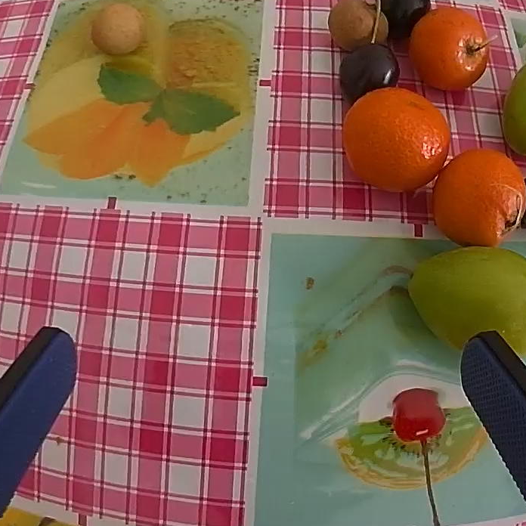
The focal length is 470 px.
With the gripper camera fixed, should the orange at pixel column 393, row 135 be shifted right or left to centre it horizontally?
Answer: left
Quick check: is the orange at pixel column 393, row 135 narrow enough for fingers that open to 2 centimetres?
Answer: No
